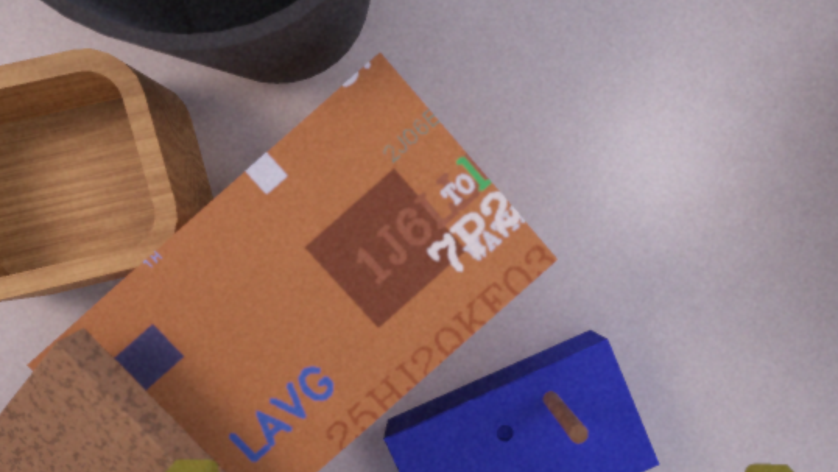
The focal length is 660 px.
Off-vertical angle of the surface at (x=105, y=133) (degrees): 90
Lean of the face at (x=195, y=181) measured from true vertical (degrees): 0
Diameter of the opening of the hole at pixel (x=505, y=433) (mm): 5
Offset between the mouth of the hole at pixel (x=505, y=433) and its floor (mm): 4
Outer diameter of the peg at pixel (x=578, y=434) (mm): 5
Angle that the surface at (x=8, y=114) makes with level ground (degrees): 89
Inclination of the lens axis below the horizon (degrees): 89
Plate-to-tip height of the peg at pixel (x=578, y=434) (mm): 37
